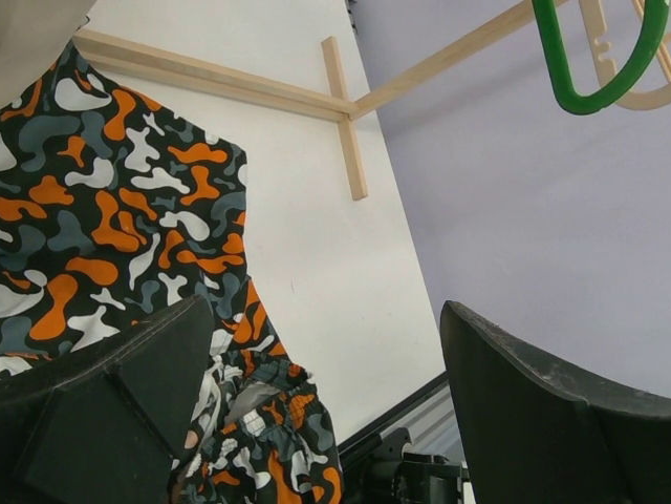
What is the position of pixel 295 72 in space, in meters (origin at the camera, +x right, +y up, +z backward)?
(-0.061, 0.269, -0.686)

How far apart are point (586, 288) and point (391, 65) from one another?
1.662 feet

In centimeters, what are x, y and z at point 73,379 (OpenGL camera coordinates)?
(-4.7, -2.3, -8.1)

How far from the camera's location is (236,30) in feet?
2.03

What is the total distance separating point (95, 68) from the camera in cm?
44.9

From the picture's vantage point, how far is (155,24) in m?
0.53

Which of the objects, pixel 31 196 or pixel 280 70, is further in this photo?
pixel 280 70

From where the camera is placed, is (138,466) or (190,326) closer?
(138,466)

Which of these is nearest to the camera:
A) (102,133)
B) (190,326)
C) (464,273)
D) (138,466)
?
(138,466)

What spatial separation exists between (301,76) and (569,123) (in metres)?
0.41

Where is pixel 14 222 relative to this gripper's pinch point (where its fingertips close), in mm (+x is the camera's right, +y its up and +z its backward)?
(-247, 41, -204)

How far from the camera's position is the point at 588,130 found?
2.179 ft

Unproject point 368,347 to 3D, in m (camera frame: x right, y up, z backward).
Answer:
(0.048, -0.139, -0.664)

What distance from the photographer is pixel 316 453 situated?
1.287ft

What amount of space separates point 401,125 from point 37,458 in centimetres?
84.2

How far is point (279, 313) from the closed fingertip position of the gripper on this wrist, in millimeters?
422

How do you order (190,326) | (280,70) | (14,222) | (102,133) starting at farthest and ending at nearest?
1. (280,70)
2. (102,133)
3. (14,222)
4. (190,326)

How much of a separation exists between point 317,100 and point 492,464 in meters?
0.62

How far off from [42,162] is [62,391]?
360 millimetres

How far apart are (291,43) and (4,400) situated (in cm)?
71.7

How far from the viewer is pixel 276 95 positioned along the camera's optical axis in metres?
0.61

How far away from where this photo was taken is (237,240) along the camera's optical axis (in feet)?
1.65

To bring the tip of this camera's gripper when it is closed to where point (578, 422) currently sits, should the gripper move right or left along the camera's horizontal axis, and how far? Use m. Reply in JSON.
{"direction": "right", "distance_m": 0.037}

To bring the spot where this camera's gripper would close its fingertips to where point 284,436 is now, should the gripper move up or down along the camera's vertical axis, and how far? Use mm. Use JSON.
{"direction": "down", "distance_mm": 148}

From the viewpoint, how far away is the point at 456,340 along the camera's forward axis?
126 millimetres

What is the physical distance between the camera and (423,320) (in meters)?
0.78

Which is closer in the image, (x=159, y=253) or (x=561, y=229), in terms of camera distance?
(x=159, y=253)
